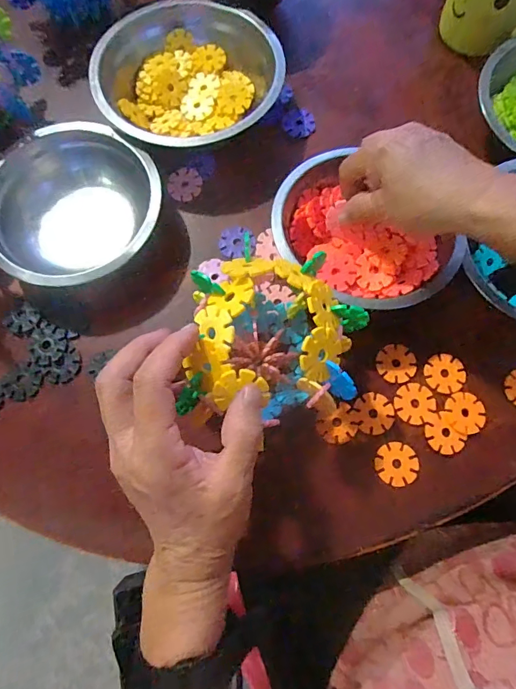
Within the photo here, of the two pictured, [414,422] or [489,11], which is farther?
[489,11]

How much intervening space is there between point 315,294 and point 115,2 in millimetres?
414

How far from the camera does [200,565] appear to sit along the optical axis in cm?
22.1

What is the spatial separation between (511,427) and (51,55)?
558 millimetres

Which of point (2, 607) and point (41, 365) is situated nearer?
point (41, 365)

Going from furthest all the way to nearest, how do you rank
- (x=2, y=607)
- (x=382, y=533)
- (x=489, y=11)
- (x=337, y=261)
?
(x=2, y=607)
(x=489, y=11)
(x=337, y=261)
(x=382, y=533)

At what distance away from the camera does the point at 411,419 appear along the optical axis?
0.330m

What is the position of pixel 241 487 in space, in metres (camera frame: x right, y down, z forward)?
(-0.008, 0.072, 0.215)

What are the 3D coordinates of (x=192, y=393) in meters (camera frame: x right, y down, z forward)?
(-0.039, 0.030, 0.256)

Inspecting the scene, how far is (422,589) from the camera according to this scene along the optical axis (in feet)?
1.040

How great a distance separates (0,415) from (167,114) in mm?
302

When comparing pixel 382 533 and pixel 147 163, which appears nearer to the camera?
pixel 382 533

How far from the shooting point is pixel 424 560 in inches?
13.70

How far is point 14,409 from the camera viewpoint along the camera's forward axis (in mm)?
336

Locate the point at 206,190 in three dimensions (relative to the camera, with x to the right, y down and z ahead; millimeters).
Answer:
(-47, -141, 390)

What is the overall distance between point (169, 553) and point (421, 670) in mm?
157

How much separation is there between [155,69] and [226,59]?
0.224 feet

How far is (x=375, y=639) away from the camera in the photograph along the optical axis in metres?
0.320

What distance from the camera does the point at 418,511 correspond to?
0.311 m

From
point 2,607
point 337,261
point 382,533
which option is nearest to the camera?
point 382,533

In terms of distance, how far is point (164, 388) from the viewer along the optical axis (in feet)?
0.698

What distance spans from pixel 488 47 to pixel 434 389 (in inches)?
13.37

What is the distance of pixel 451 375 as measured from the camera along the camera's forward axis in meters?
0.339
